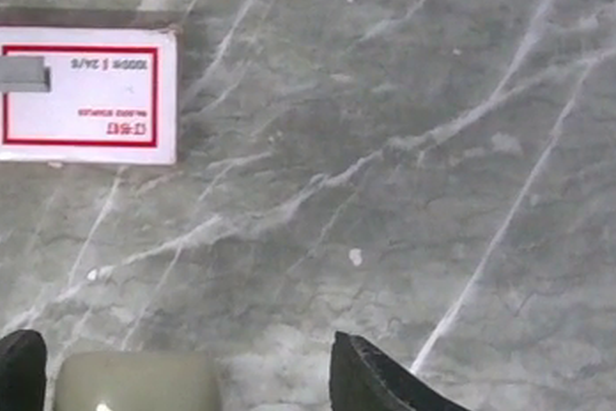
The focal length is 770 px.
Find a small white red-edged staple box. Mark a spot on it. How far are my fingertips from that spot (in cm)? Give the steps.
Where the fingertips would meet: at (186, 351), depth ≈ 14.9 cm
Small white red-edged staple box: at (43, 91), depth ≈ 21.0 cm
Forward = object depth - fingertip depth = 21.0 - 14.9 = 6.1 cm
Right of the fingertips ≈ -4.1 cm
Down from the fingertips ≈ -6.3 cm
Distance = sqrt(forward^2 + right^2 + down^2) = sqrt(6.1^2 + (-4.1)^2 + (-6.3)^2) = 9.7 cm
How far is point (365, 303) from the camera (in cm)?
23.3
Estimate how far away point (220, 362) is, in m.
0.236
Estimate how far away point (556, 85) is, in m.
0.222
